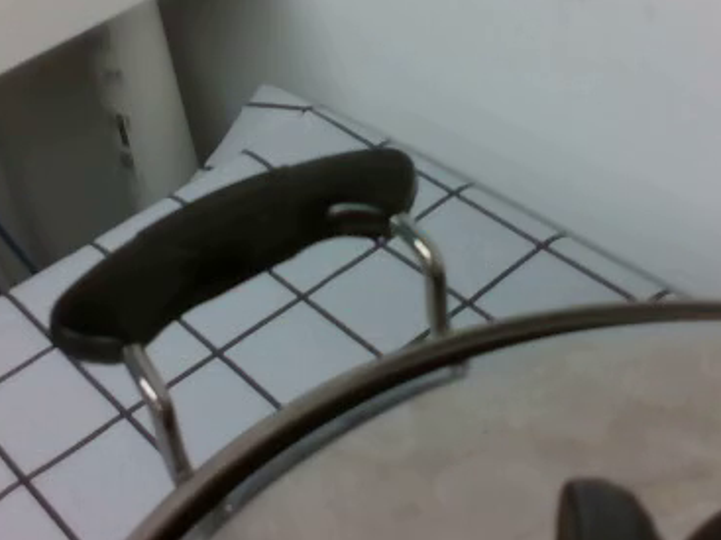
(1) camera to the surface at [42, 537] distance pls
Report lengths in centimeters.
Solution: 36.3 centimeters.
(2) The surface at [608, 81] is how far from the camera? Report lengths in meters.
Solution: 0.417 meters.
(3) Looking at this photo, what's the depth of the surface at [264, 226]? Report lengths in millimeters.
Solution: 243 millimeters.
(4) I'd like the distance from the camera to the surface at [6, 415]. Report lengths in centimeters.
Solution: 40.0 centimeters.
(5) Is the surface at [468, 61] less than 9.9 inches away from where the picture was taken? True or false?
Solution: False.
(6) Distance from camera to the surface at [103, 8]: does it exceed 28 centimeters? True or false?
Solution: True.
